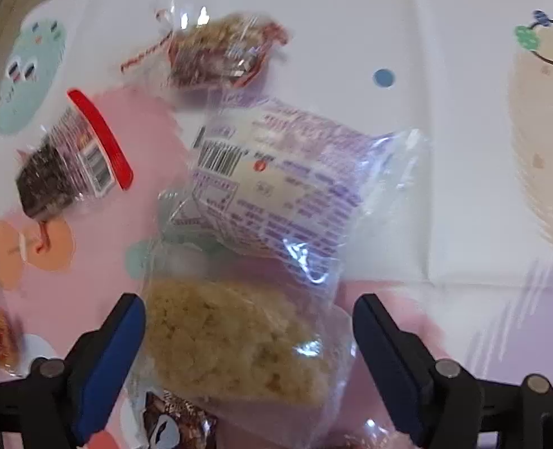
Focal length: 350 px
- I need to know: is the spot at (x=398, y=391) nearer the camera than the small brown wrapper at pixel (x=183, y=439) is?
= Yep
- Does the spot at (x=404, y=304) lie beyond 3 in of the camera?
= Yep
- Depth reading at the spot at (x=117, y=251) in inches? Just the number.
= 7.0
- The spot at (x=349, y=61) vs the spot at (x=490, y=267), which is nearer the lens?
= spot at (x=490, y=267)
